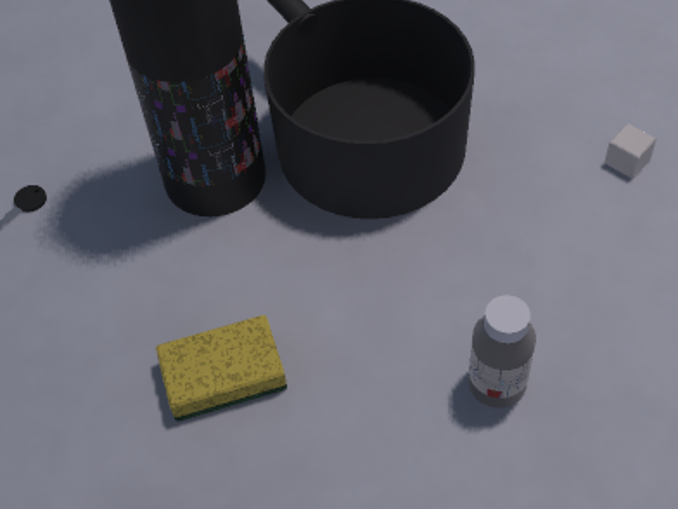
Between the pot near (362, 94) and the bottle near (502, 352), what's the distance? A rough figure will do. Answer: 34cm
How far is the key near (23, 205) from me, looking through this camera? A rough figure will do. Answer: 87cm
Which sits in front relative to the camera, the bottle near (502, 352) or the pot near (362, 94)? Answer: The bottle
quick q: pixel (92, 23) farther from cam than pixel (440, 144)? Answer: Yes
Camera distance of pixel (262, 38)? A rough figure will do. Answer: 99cm
